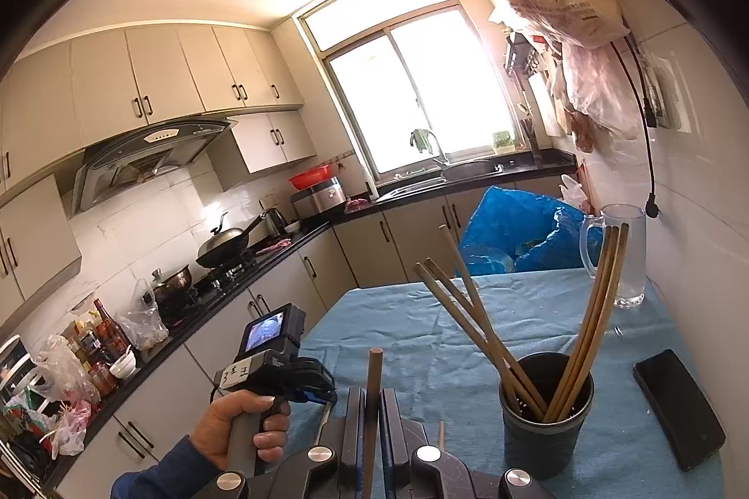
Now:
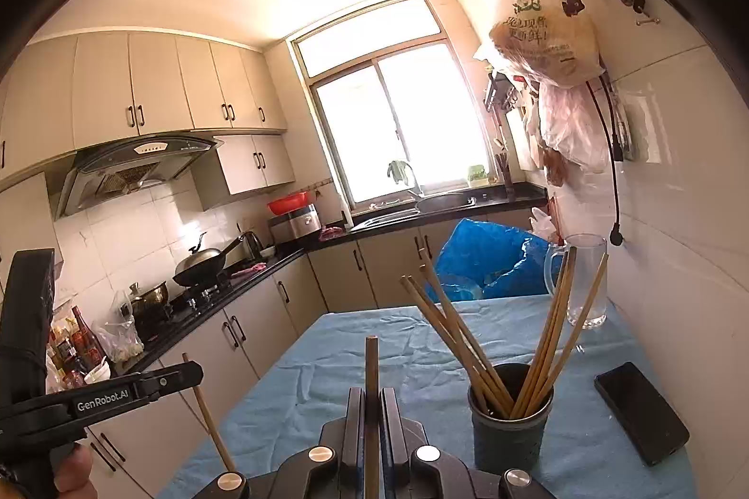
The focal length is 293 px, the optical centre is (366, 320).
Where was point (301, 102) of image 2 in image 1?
[315, 76]
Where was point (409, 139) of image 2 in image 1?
[430, 107]
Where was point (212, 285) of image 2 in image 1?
[236, 265]
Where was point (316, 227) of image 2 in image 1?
[340, 199]
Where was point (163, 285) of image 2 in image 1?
[185, 268]
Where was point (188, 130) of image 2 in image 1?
[199, 114]
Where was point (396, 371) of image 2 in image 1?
[424, 352]
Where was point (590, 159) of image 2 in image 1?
[622, 123]
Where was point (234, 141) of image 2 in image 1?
[249, 120]
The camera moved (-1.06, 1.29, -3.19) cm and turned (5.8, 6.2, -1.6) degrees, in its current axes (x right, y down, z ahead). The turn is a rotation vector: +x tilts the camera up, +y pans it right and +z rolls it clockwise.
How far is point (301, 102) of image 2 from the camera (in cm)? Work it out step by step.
In image 1: (315, 76)
Lens distortion: too large to triangulate
Depth ≈ 177.4 cm
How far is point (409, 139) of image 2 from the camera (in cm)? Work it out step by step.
In image 1: (430, 107)
Lens distortion: too large to triangulate
Depth ≈ 181.2 cm
